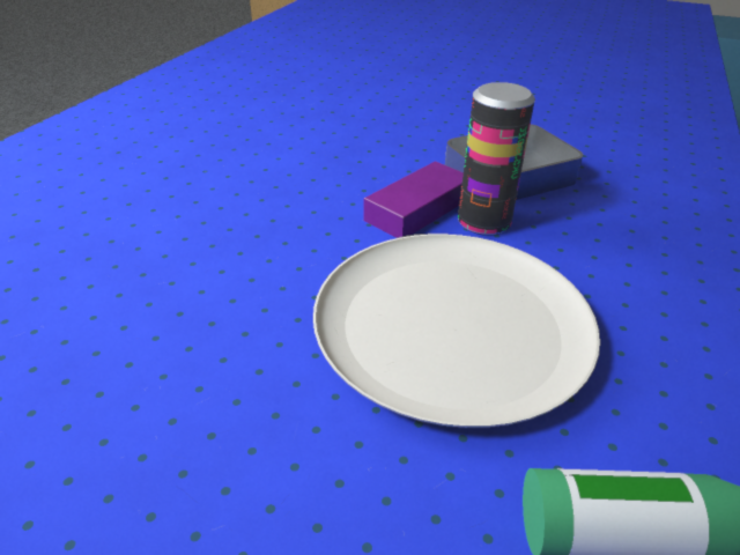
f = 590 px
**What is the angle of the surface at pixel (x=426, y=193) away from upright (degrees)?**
90°

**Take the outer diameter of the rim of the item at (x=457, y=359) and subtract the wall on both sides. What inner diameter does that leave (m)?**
0.213 m

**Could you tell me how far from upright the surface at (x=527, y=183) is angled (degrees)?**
0°

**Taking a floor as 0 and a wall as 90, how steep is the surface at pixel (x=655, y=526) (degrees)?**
44°

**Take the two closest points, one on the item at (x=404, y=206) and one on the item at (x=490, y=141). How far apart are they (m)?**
0.011 m

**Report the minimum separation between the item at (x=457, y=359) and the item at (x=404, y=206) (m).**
0.018 m

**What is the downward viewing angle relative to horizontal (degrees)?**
38°

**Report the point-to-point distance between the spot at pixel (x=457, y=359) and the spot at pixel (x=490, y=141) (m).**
0.197 m

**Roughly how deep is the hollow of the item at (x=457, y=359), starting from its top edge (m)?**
0.013 m

